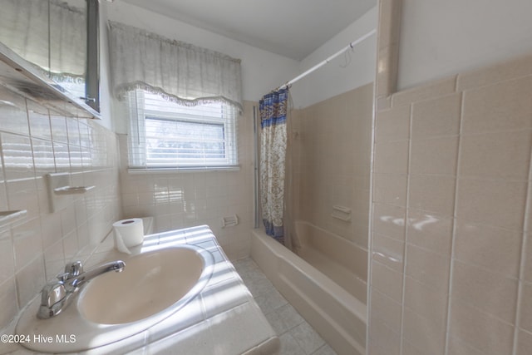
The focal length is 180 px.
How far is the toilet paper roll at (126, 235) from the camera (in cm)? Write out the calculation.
Edges: (129, 218), (129, 253)
Actual span ≈ 16.2 cm
Span in pixels = 253 − 218 = 35 px
Distance = focal length × actual span / span in pixels = 180 × 16.2 / 35 = 83.3 cm
